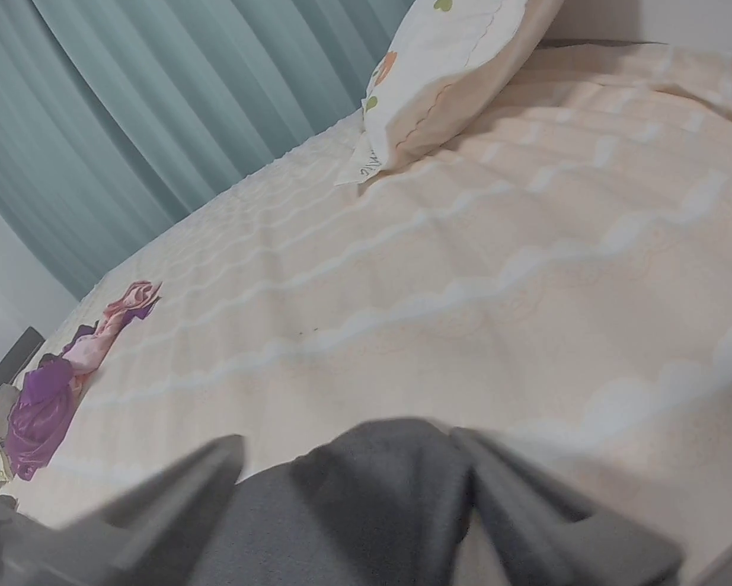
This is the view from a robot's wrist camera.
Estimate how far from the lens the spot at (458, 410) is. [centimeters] Approximately 10.3 centimeters
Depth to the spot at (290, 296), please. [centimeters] Approximately 21.4 centimeters
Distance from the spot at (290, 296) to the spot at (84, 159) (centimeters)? Approximately 188.8 centimeters
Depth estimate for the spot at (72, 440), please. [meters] Approximately 0.222 meters
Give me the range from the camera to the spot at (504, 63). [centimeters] Approximately 22.4 centimeters
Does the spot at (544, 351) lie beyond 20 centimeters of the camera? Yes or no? No
